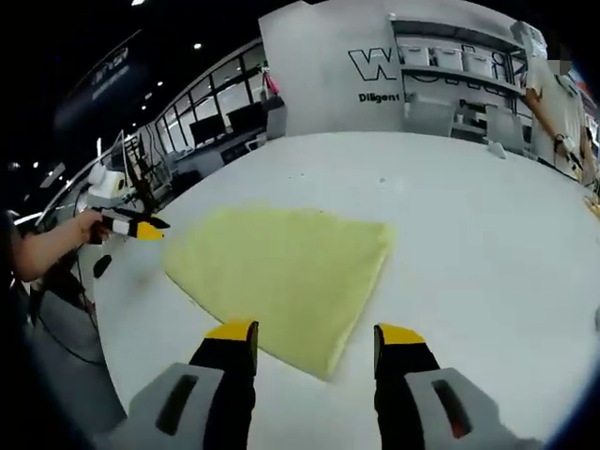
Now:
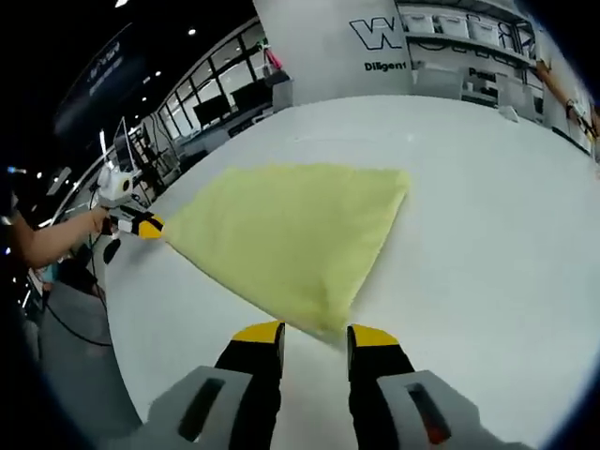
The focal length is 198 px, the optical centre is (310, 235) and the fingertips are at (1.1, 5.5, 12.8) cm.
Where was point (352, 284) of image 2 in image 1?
[339, 335]
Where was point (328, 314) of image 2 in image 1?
[318, 360]
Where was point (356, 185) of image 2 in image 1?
[343, 237]
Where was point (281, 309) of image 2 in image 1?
[275, 349]
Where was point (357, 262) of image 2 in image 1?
[343, 316]
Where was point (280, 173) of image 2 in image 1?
[275, 218]
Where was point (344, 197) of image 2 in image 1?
[331, 249]
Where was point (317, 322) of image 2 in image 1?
[309, 365]
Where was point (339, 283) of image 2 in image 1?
[328, 334]
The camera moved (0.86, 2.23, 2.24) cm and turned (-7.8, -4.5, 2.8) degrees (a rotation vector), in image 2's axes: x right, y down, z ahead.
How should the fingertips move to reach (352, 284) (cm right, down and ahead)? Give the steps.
Same point in image 1: (339, 335)
Lens distortion: too large to triangulate
Estimated depth ~ 14.3 cm
Right of the camera ~ 3.1 cm
Down from the camera ~ 3.7 cm
Offset = (right, down, depth) - fingertips = (3.1, 3.7, 14.3) - (1.1, 5.5, 12.8) = (2.0, -1.8, 1.5) cm
Between the fingers? no
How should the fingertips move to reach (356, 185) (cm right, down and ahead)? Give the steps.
Same point in image 1: (343, 237)
Lens distortion: too large to triangulate
Estimated depth ~ 22.6 cm
Right of the camera ~ 5.4 cm
Down from the camera ~ -5.9 cm
Offset = (right, down, depth) - fingertips = (5.4, -5.9, 22.6) - (1.1, 5.5, 12.8) = (4.3, -11.4, 9.8) cm
Between the fingers? no
